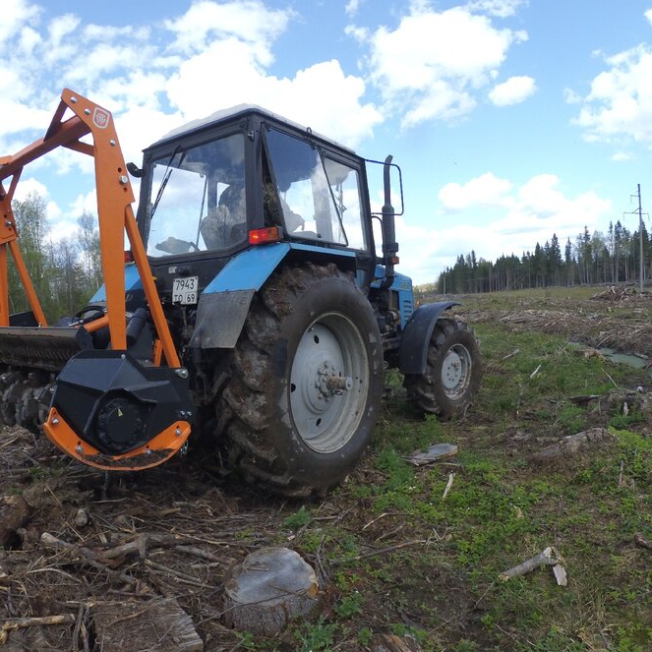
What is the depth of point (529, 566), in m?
3.34
